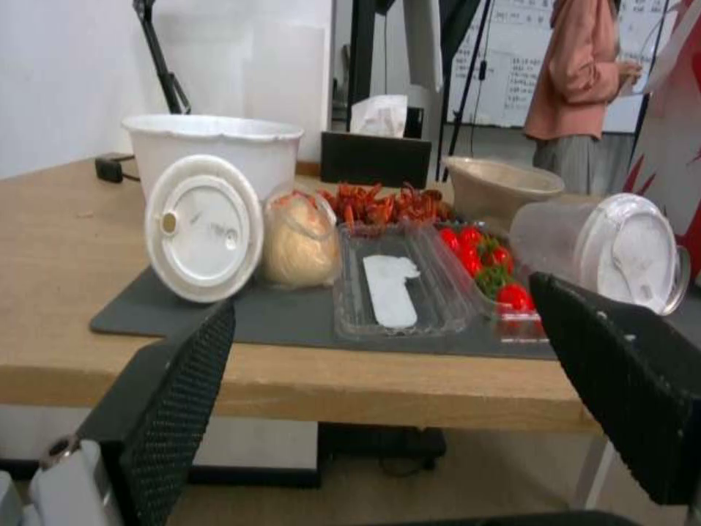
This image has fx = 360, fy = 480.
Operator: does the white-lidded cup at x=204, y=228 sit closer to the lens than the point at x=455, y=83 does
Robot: Yep
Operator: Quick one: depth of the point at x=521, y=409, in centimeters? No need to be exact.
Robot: 23 cm
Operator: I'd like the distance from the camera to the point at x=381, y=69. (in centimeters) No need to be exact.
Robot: 246 cm
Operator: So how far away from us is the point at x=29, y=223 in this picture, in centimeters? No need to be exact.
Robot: 42 cm
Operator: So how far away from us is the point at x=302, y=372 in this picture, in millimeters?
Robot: 233 mm
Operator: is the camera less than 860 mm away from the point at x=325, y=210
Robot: Yep
